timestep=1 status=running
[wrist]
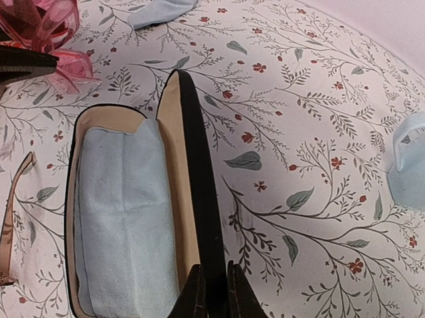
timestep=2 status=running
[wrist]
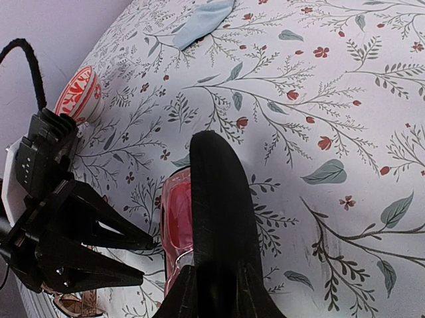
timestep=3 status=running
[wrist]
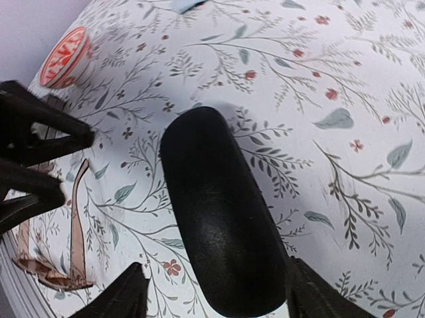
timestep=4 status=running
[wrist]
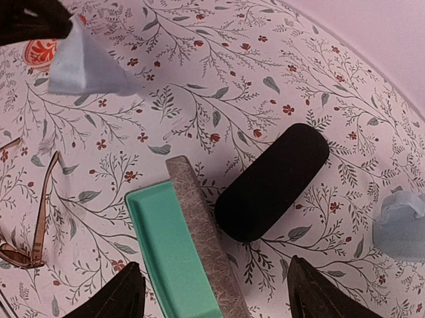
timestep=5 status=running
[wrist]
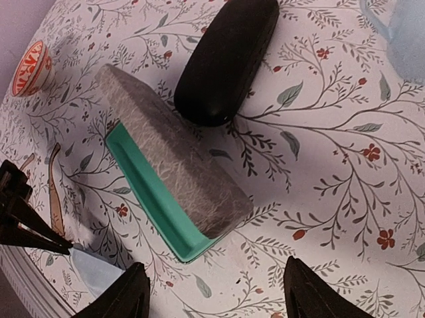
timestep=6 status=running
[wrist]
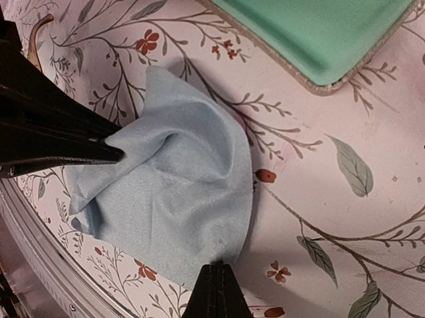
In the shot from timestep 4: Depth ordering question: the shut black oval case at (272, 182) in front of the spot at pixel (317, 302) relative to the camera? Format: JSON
{"value": false}
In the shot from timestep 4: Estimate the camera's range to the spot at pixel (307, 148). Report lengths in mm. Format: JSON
{"value_mm": 238}
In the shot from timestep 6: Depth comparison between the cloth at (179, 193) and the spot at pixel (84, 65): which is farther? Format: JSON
{"value": "spot at pixel (84, 65)"}
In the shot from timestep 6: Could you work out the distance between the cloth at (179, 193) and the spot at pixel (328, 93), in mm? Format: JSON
{"value_mm": 76}
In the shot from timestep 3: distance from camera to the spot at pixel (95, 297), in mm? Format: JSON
{"value_mm": 188}
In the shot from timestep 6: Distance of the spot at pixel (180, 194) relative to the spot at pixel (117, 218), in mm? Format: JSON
{"value_mm": 54}
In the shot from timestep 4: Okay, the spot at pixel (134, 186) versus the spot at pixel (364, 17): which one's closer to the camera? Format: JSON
{"value": "spot at pixel (134, 186)"}
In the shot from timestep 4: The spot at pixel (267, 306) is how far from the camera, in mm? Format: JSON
{"value_mm": 210}
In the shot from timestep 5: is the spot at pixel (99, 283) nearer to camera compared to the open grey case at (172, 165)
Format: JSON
{"value": false}
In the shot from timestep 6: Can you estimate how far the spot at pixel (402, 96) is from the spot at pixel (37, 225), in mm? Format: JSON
{"value_mm": 323}
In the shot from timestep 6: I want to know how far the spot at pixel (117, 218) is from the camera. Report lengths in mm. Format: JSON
{"value_mm": 126}
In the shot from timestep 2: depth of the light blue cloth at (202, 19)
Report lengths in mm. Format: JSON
{"value_mm": 293}
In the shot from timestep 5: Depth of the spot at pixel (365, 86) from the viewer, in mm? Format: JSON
{"value_mm": 171}
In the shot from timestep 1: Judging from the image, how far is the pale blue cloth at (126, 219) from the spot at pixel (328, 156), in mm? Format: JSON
{"value_mm": 194}
